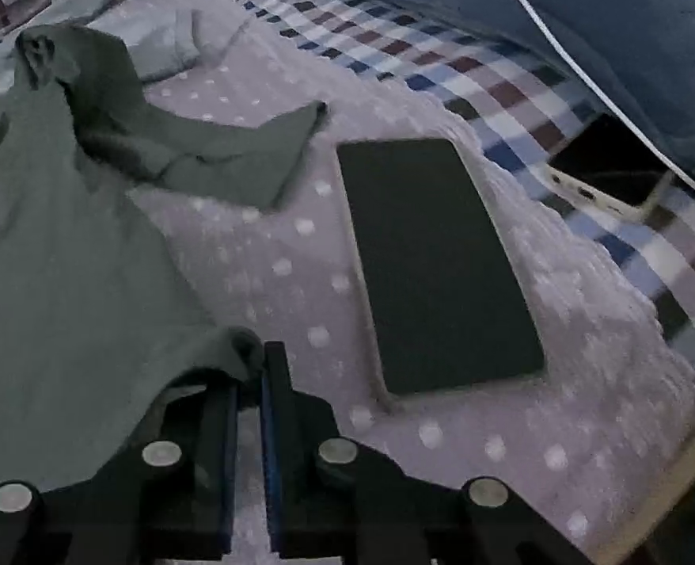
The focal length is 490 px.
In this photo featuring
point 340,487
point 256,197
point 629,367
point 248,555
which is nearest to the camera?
point 340,487

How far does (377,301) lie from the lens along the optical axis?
0.217 meters

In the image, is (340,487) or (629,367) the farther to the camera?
(629,367)

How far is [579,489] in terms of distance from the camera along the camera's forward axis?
178mm

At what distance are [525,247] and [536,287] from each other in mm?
26

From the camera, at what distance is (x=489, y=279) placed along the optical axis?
0.226m

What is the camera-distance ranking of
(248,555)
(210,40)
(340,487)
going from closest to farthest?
(340,487), (248,555), (210,40)

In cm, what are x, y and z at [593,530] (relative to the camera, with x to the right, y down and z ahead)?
(11.0, 10.6, 17.1)

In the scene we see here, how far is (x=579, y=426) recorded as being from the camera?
19.0cm

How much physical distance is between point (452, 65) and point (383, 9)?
0.630 feet

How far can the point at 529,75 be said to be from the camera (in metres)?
0.333

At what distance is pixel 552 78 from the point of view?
331 mm

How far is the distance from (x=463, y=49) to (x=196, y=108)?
0.781ft

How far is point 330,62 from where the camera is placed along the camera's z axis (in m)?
0.422

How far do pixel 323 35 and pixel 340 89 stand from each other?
0.462 ft

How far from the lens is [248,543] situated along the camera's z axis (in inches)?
6.02

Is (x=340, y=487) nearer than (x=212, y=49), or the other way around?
(x=340, y=487)

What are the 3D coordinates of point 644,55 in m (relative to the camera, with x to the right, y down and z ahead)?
(0.193, -0.129, 0.238)

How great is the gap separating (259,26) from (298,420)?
530 mm

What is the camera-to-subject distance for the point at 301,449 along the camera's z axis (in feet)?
0.295

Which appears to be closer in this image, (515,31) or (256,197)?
(256,197)

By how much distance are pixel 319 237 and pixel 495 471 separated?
13.8 cm

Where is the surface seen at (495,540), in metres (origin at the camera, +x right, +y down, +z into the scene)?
(0.025, 0.040, 0.067)
